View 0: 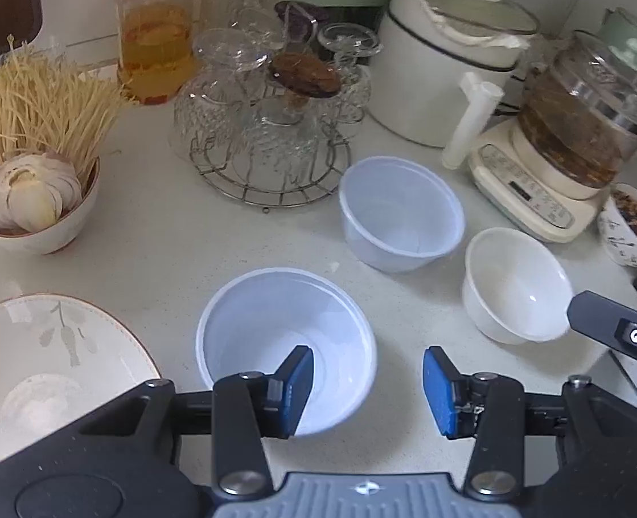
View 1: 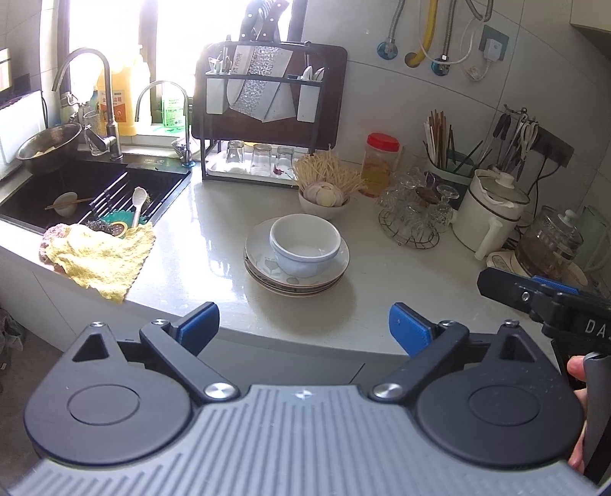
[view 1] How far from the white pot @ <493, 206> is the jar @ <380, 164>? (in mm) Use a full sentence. Measured point to point, the jar @ <380, 164> and the white pot @ <493, 206> are 327mm apart.
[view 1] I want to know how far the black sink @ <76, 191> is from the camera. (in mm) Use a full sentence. The range from the camera to the black sink @ <76, 191> is 849mm.
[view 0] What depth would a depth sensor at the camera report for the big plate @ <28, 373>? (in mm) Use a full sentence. The big plate @ <28, 373> is at a depth of 247mm.
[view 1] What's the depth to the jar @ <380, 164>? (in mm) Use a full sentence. From the look of it, the jar @ <380, 164> is 756mm from the camera.
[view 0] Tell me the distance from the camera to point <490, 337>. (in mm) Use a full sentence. In camera coordinates, point <490, 337> has a depth of 355mm.
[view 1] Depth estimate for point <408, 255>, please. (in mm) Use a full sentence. The distance from the camera to point <408, 255> comes out to 629mm.
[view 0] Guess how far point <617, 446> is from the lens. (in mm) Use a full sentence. In camera coordinates, point <617, 446> has a depth of 58mm.
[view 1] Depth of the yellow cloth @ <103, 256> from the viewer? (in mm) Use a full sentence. From where the picture was taken, the yellow cloth @ <103, 256> is about 477mm away.
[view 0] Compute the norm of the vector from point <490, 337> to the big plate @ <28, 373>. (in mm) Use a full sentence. The distance separating point <490, 337> and the big plate @ <28, 373> is roughly 378mm.
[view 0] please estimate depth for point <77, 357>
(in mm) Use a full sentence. The depth of point <77, 357> is 253mm.
